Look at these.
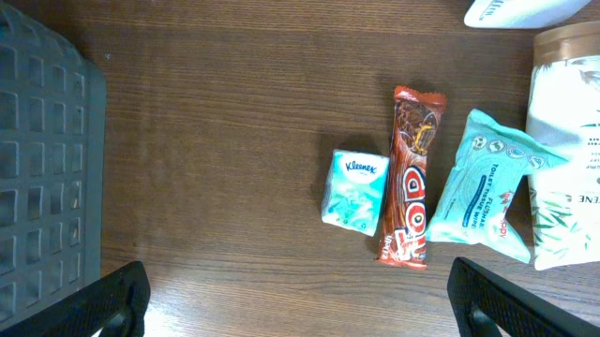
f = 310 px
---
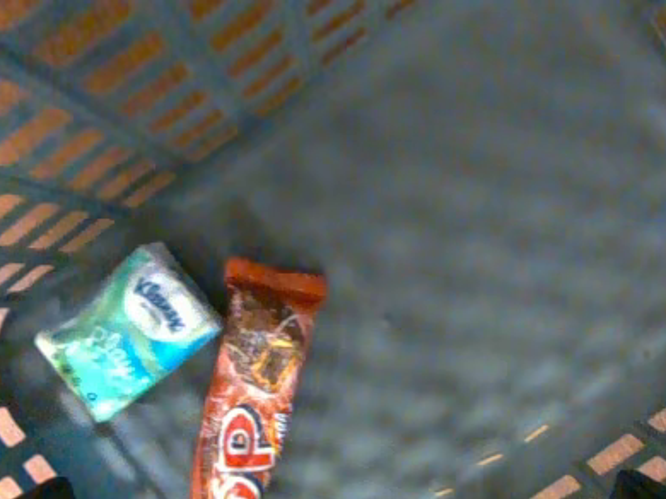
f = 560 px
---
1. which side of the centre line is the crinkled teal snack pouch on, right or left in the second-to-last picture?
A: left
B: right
B: right
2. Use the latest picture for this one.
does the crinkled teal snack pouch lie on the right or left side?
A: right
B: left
B: left
